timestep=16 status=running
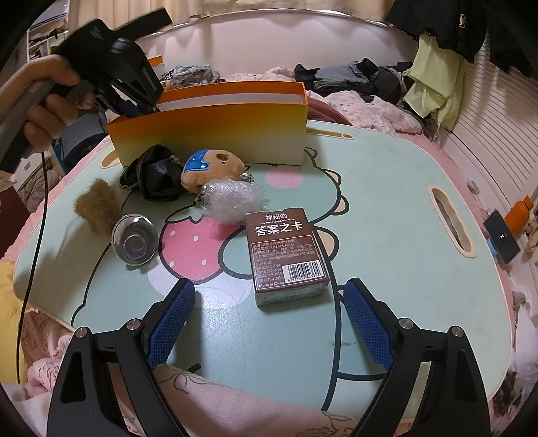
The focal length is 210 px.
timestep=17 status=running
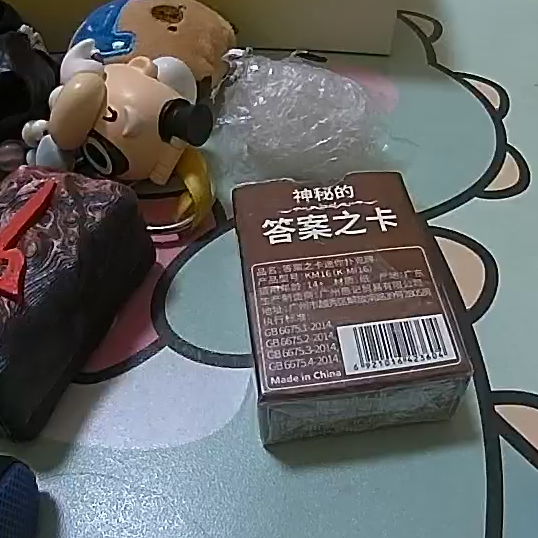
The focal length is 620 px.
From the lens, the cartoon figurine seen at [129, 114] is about 14 centimetres away.
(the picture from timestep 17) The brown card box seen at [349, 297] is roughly 4 centimetres across.
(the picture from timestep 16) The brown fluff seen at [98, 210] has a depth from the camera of 12 centimetres.
